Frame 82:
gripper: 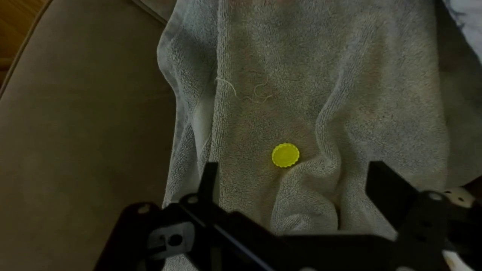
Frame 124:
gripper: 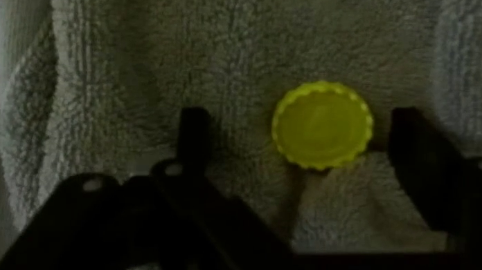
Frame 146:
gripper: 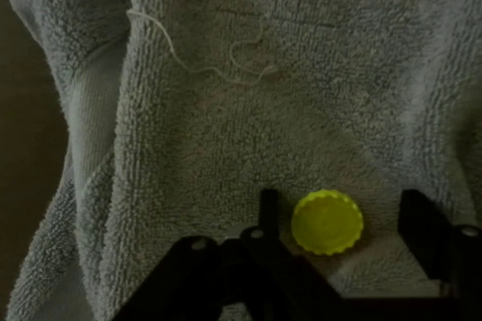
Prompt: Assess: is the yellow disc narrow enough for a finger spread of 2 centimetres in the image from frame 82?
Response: No.

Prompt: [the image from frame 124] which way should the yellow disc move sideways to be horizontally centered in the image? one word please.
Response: Left.

